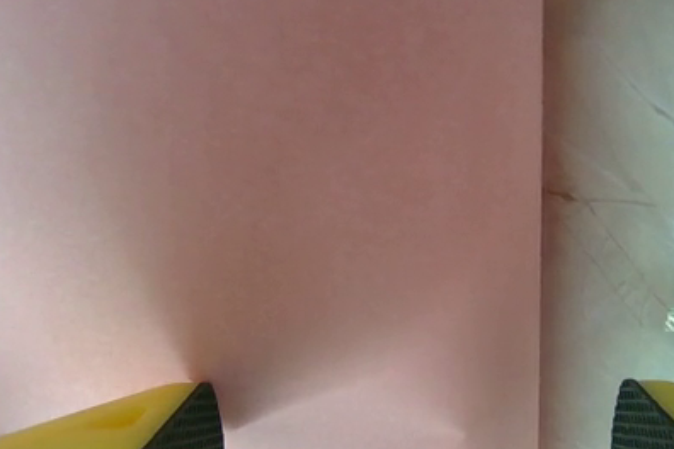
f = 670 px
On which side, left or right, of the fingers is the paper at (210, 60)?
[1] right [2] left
2
